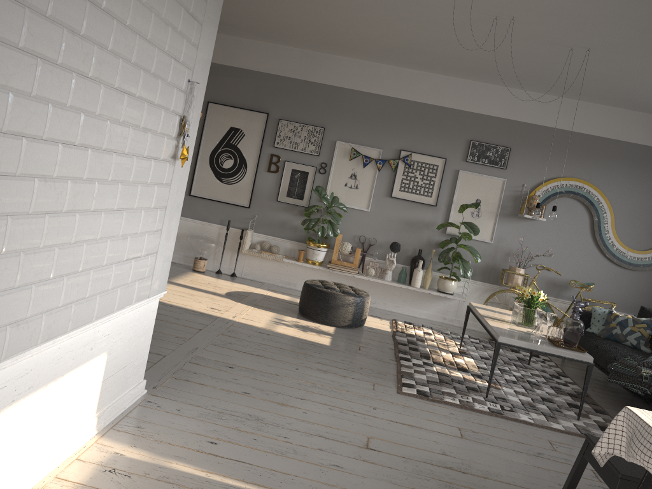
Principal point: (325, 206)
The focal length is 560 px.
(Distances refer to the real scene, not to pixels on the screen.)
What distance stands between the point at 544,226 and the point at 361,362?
135 inches

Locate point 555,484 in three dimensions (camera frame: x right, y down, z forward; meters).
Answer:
(1.27, 1.54, 3.12)

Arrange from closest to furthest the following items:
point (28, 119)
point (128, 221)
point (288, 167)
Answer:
1. point (28, 119)
2. point (128, 221)
3. point (288, 167)

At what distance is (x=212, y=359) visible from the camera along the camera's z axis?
3973mm

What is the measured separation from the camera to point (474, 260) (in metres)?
6.96

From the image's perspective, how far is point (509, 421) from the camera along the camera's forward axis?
3.97 metres

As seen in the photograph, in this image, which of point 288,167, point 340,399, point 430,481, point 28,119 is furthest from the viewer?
point 288,167

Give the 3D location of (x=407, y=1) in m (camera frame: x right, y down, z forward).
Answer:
(0.67, -1.70, 4.68)

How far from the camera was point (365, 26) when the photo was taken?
5615 millimetres

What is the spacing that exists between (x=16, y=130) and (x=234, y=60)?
229 inches

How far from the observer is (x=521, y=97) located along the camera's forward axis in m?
6.88

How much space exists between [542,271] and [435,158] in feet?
6.22

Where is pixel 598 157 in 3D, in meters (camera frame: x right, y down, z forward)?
(3.30, -0.58, 6.80)

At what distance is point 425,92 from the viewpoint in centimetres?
699

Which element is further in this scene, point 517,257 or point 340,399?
point 517,257

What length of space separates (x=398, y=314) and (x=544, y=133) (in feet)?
9.30

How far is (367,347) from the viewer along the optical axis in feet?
16.8

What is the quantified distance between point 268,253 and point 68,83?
517cm

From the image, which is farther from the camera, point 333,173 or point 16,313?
point 333,173

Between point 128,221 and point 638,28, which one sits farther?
point 638,28

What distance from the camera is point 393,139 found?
704cm

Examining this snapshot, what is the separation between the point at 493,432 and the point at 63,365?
2.73 metres

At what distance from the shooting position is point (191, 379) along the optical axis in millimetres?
3531
